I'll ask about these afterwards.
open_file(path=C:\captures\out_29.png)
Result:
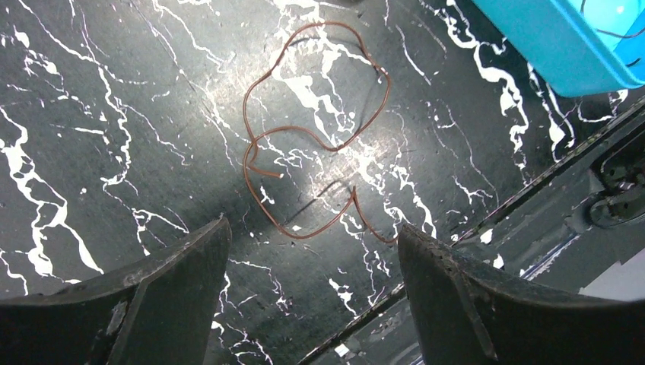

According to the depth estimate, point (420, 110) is 26.8cm from the camera.
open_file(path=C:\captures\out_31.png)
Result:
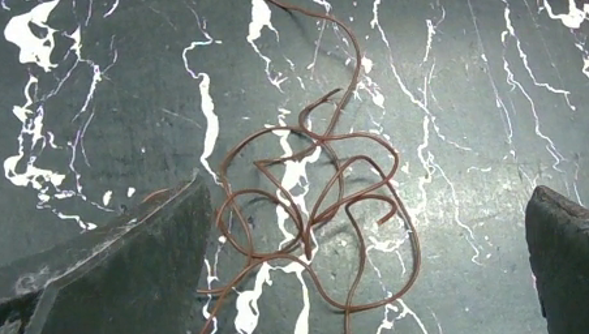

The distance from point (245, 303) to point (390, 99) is 13.1cm.
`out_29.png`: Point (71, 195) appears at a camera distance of 22.3cm.
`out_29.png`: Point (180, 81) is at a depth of 22.8cm.
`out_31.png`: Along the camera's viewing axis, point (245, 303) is 28.6cm out.
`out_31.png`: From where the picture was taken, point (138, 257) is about 11.1cm away.
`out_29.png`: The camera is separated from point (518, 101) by 28.6cm.
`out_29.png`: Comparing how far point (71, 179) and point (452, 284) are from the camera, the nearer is point (452, 284).
